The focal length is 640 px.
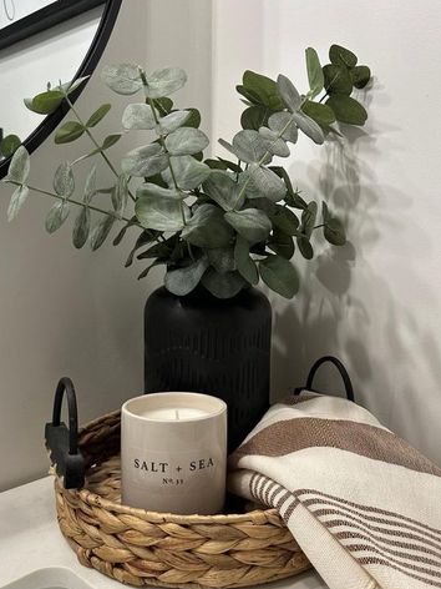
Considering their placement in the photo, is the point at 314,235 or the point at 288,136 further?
the point at 314,235

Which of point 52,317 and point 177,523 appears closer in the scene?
point 177,523

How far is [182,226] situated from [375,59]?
30 centimetres

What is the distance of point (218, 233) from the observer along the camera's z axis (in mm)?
577

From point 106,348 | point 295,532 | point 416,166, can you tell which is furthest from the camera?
point 106,348

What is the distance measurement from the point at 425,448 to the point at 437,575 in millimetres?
215

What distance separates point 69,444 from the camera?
58cm

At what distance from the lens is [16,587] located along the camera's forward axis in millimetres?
551

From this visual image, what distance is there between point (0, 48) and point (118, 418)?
16.0 inches

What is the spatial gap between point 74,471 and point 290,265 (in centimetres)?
27

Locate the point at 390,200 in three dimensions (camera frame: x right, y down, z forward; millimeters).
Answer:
(182, -101, 690)

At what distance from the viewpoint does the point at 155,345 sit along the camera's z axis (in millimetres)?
645

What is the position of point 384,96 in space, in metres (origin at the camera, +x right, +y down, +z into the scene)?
(0.17, -0.21, 0.68)

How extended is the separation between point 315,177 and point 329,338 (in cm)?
19

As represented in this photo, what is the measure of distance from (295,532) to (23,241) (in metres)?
0.41

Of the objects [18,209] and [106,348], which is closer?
[18,209]

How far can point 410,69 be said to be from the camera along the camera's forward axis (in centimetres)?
66

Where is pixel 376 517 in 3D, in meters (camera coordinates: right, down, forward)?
(0.13, 0.18, 0.52)

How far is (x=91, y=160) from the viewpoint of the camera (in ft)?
2.44

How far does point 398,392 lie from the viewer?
0.71 m

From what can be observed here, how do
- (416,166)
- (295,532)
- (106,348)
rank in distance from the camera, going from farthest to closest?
(106,348), (416,166), (295,532)

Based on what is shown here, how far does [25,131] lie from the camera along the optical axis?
26.7 inches

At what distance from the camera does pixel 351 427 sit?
2.01 feet
